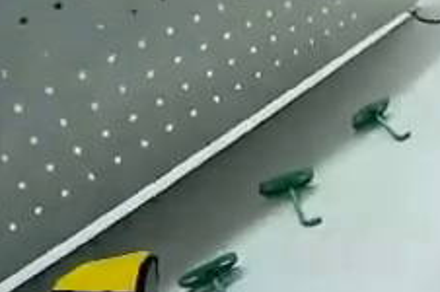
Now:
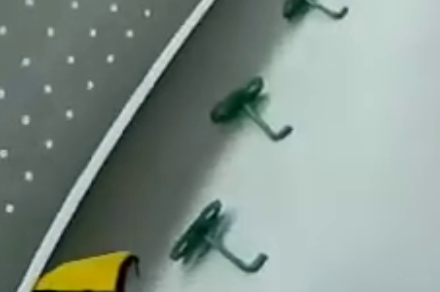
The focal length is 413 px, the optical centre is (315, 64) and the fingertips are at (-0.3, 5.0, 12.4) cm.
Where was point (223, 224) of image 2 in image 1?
[233, 275]
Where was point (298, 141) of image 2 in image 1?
[325, 233]
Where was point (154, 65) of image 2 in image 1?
[223, 135]
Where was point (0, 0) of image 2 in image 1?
[118, 36]
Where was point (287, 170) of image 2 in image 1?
[307, 253]
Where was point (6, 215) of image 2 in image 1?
[33, 214]
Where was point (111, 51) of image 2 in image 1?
[194, 107]
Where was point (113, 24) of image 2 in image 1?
[204, 86]
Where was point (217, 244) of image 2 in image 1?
[221, 289]
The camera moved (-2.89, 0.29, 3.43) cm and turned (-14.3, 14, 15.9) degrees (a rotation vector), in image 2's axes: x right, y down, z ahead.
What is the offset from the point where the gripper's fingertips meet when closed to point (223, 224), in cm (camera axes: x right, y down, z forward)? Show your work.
In image 1: (233, 275)
Lens distortion: too large to triangulate
Estimated depth ~ 22.7 cm
Right of the camera ~ -5.4 cm
Down from the camera ~ 9.4 cm
From the fingertips = (right, down, depth) - fingertips = (-5.4, 9.4, 22.7) - (-0.3, 5.0, 12.4) = (-5.1, 4.4, 10.3) cm
Is that point where the fingertips would close? no
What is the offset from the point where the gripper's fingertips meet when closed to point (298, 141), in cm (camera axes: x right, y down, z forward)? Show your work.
In image 1: (325, 233)
Lens distortion: too large to triangulate
Estimated depth ~ 25.9 cm
Right of the camera = (x - centre x) * depth / focal length = (298 - 315) * 25.9 / 413 = -1.1 cm
Down from the camera = (y - centre y) * depth / focal length = (141 - 64) * 25.9 / 413 = 4.8 cm
From the fingertips = (right, down, depth) - fingertips = (-1.1, 4.8, 25.9) - (-0.3, 5.0, 12.4) = (-0.8, -0.2, 13.5) cm
Is that point where the fingertips would close? no
